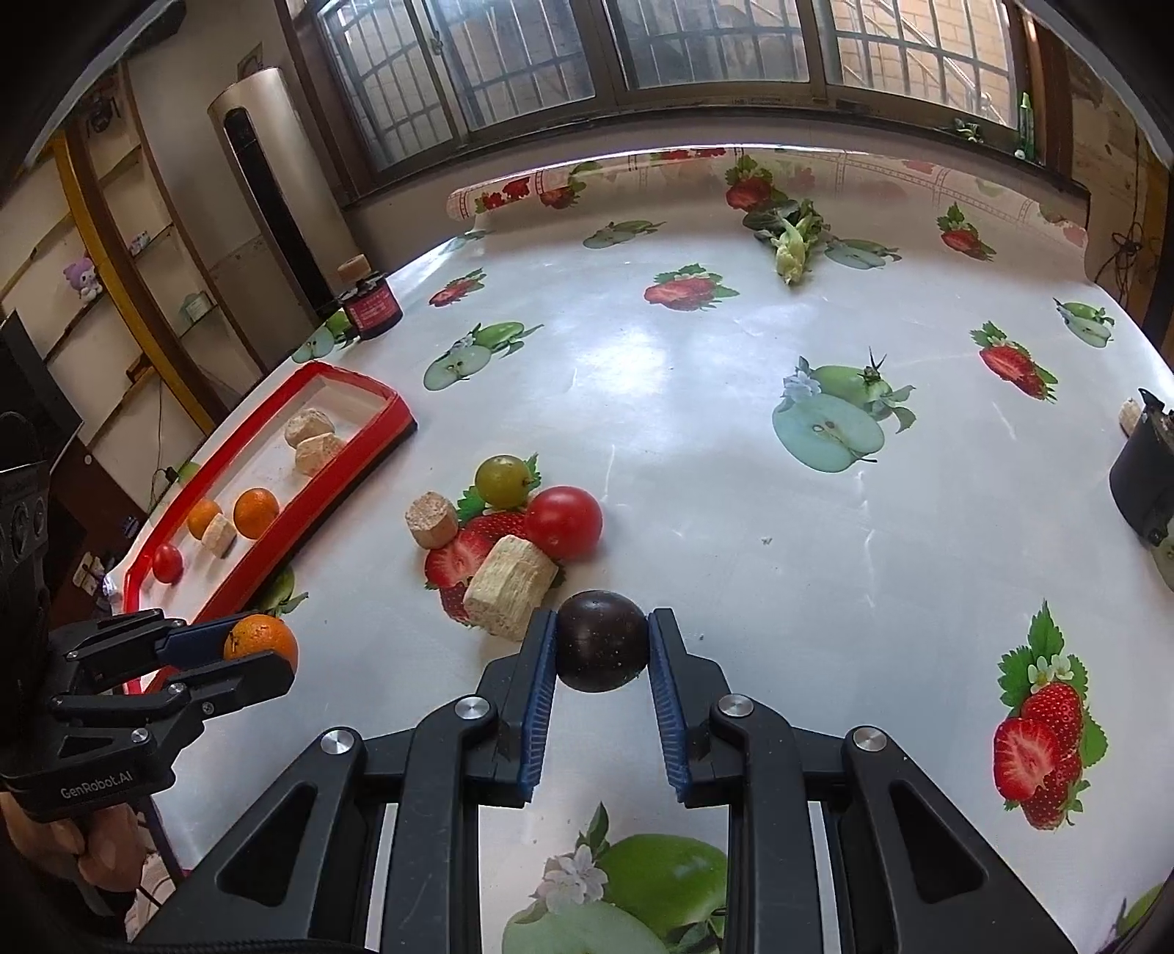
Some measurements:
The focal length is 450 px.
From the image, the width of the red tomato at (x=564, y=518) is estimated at 3.1 cm.
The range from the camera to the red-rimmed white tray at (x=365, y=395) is 31.7 cm.
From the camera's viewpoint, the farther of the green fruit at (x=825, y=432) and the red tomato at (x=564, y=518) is the green fruit.
